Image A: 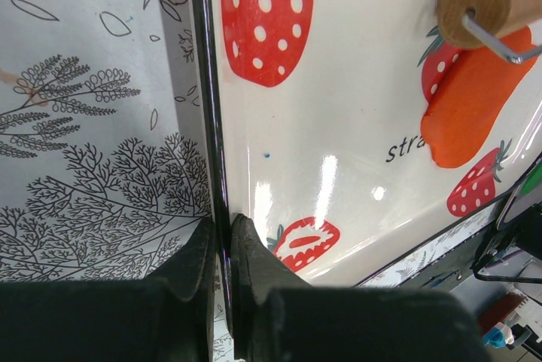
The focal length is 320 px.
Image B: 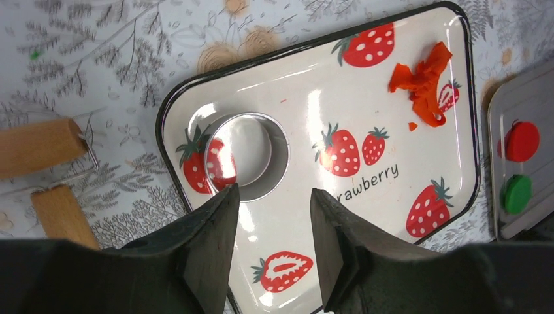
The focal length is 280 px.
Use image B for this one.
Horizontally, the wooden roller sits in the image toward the left.
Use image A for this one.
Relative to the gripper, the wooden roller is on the right.
